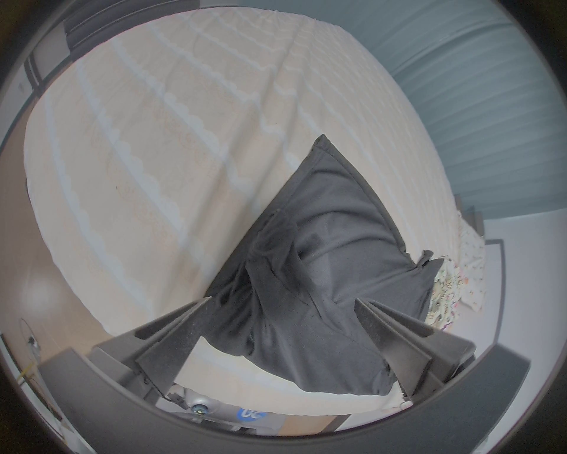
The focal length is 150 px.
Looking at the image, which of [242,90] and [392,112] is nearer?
[242,90]

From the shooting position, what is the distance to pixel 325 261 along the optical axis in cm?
17.9

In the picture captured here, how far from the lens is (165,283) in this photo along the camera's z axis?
0.372 ft

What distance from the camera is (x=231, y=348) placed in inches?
4.69

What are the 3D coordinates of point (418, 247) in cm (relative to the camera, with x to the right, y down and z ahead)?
(36.9, 5.6, 32.9)

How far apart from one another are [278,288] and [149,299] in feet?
0.405

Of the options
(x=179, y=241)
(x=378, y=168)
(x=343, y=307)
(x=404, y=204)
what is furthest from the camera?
(x=404, y=204)

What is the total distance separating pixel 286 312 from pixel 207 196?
141 millimetres

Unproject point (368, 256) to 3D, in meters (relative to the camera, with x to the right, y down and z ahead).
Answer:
(0.132, 0.045, 0.215)

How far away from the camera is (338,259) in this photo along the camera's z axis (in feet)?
0.618

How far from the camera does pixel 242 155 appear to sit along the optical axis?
0.152 m

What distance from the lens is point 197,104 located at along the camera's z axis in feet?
0.450

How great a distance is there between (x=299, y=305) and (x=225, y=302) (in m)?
0.078

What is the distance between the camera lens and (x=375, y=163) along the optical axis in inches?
10.38

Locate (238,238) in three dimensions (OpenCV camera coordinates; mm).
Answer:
(-43, 11, 146)

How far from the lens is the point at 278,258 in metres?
0.146

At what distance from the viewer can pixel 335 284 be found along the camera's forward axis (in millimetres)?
183

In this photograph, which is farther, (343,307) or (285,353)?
(343,307)

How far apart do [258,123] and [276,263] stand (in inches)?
6.32

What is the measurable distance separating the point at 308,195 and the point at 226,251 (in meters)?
0.109

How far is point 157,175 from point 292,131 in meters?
0.167

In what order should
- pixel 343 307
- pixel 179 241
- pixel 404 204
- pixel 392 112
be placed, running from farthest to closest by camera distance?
pixel 392 112 > pixel 404 204 > pixel 343 307 > pixel 179 241

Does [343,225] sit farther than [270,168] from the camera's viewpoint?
Yes
